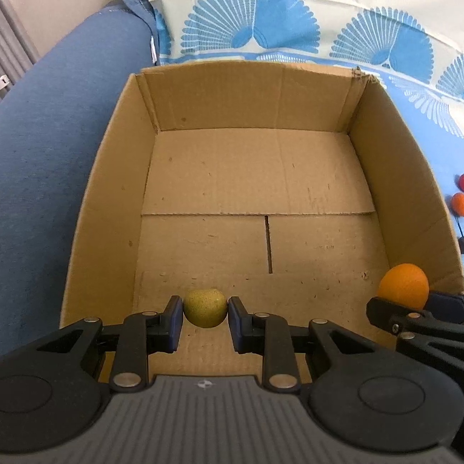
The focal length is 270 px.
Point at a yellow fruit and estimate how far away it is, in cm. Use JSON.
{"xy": [205, 306], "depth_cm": 14.1}
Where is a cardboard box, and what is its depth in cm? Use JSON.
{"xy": [280, 186], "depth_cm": 28.9}
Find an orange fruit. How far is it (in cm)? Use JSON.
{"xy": [403, 286], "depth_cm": 13.3}
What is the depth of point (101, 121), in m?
0.268
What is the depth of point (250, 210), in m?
0.280
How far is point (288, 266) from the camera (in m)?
0.252
